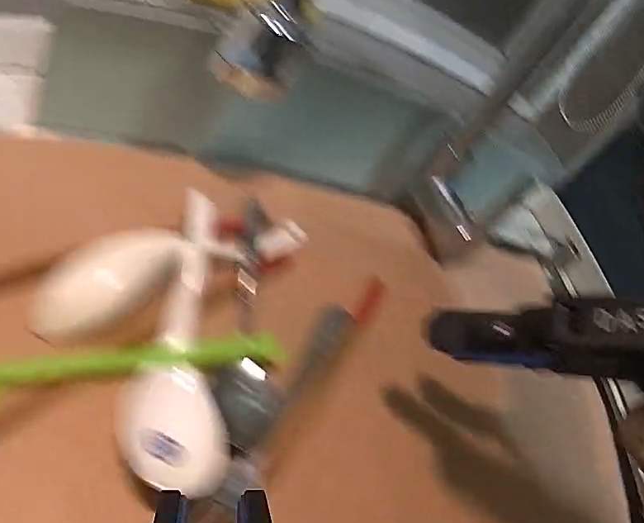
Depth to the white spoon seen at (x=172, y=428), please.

roughly 19.3 cm

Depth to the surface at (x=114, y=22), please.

roughly 29.4 cm

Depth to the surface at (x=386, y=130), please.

roughly 43.4 cm

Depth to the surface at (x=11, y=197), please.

roughly 24.6 cm

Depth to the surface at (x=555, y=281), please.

roughly 60.5 cm

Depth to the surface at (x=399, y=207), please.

roughly 43.8 cm

